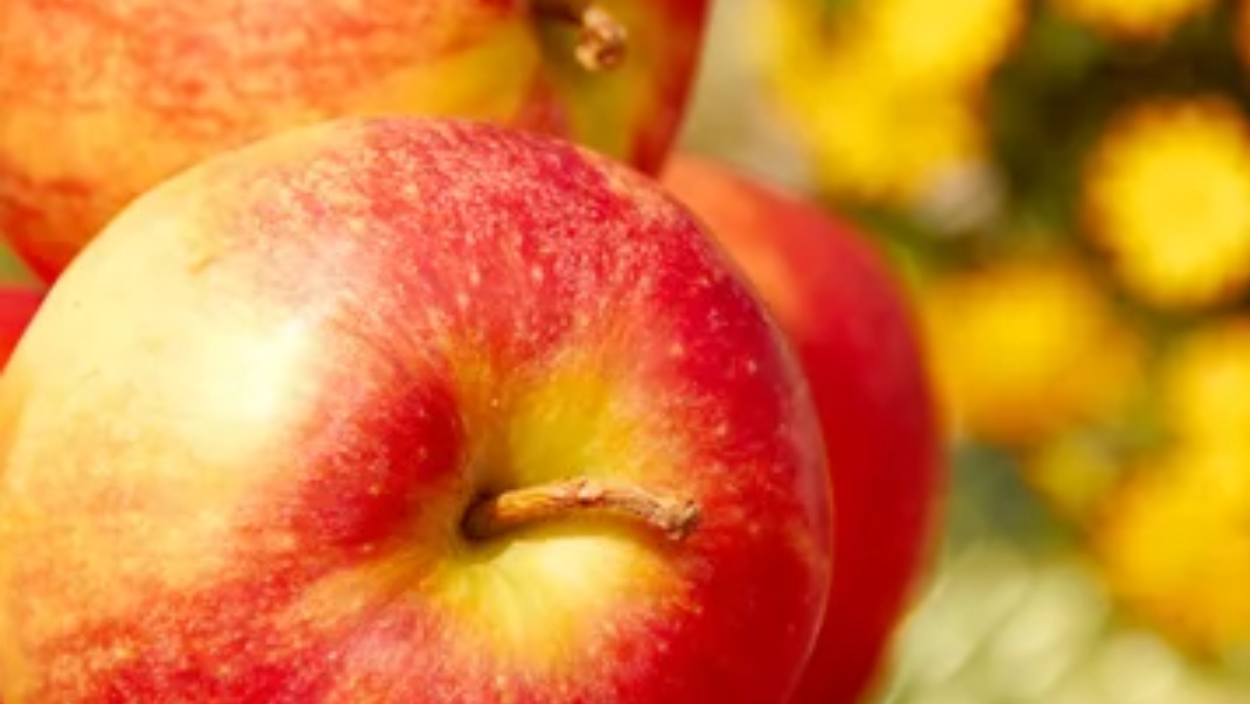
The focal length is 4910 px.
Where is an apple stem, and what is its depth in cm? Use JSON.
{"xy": [575, 502], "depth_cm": 41.7}
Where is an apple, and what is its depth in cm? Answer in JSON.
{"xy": [859, 443], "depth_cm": 51.3}
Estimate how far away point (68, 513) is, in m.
0.416
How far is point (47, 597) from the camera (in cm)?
41.7
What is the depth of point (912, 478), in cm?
52.3
